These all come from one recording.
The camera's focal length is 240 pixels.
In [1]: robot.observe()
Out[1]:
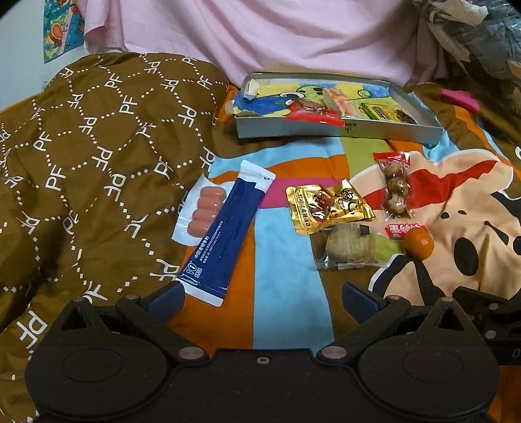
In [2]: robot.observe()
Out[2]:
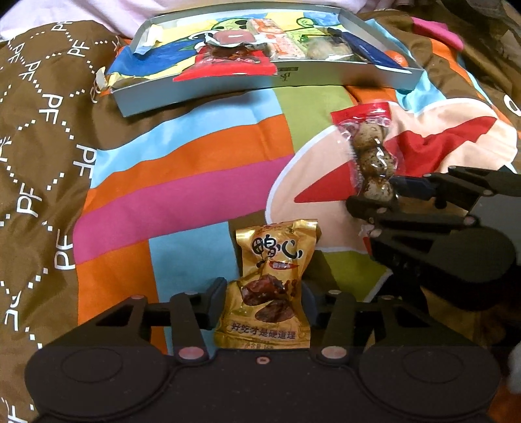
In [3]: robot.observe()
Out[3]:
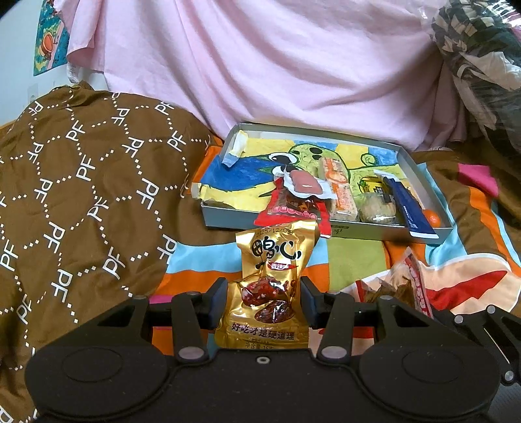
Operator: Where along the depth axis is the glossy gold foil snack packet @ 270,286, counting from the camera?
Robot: About 15.4 cm from the camera.
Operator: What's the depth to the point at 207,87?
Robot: Looks like 40.2 cm.
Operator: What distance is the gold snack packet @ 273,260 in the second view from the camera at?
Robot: Looks like 16.0 cm.
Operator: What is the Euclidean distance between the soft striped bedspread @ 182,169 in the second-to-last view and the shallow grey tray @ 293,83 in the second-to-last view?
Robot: Just about 14.0 cm.
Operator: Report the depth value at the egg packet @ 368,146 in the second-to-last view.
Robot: Around 19.6 cm.
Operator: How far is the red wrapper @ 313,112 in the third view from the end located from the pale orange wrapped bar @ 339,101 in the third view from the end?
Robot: It's about 8.8 cm.
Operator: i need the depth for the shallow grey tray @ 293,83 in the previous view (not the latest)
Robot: The camera is 21.5 cm from the shallow grey tray @ 293,83 in the previous view (not the latest).
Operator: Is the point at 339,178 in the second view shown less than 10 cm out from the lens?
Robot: no
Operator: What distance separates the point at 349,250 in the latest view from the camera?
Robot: It's 28.8 cm away.
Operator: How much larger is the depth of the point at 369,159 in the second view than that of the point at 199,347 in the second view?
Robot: by 13.2 cm
